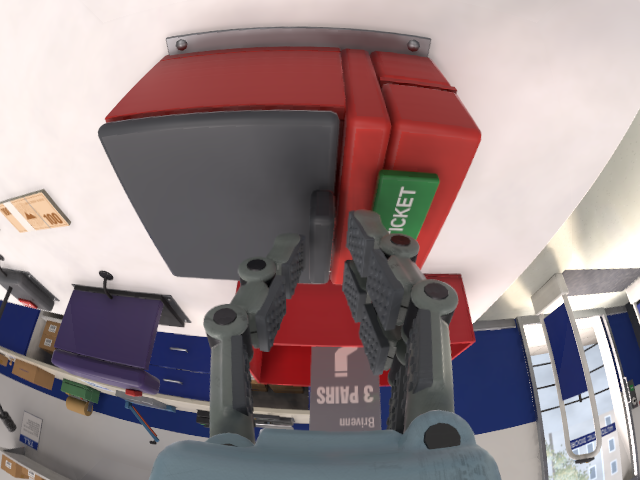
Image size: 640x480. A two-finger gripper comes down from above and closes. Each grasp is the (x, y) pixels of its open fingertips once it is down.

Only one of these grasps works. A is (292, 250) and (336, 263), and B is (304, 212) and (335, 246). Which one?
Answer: A

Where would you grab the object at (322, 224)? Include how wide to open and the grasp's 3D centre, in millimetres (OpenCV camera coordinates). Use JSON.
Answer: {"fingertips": [[289, 230], [351, 231]], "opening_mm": 34, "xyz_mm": [0, -5, 178]}

